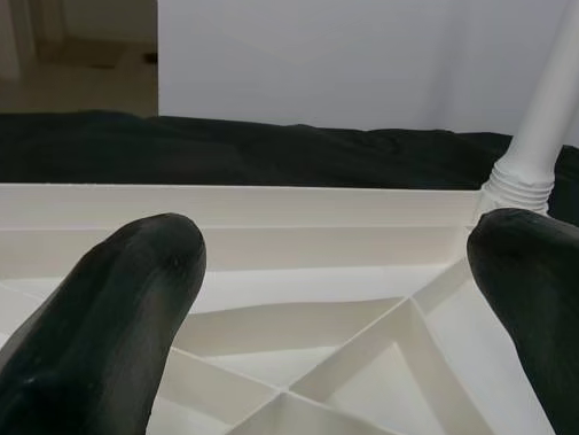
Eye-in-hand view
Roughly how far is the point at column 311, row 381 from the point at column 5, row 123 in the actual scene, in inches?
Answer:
I'd say 15.7 inches.
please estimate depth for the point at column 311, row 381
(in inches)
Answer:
The point at column 311, row 381 sits about 8.8 inches away.
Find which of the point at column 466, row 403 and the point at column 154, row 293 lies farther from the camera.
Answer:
I think the point at column 466, row 403.
